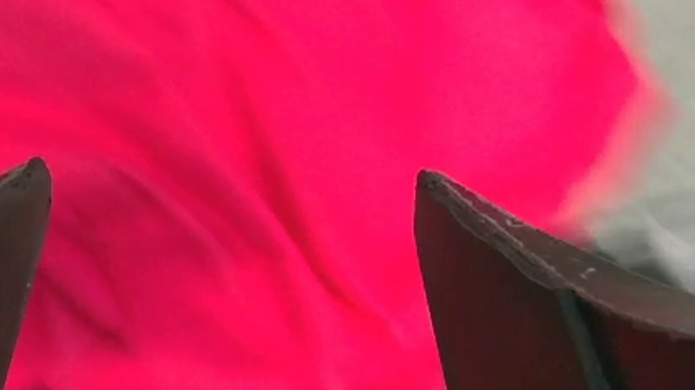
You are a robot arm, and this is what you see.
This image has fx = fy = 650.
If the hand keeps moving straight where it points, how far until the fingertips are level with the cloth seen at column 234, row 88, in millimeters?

119 millimeters

